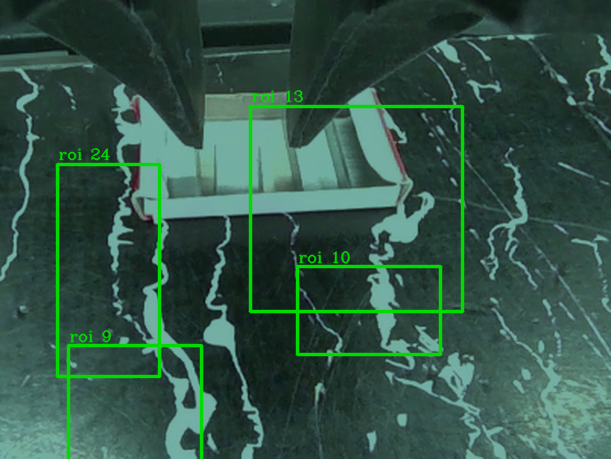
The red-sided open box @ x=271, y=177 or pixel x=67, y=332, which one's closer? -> pixel x=67, y=332
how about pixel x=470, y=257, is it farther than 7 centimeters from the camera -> yes
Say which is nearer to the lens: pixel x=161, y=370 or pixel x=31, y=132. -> pixel x=161, y=370
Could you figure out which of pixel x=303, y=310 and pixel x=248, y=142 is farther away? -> pixel x=248, y=142
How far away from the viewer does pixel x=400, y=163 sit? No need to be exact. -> 16 centimeters
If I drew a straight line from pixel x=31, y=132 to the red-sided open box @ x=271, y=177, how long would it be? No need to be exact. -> 7 centimeters
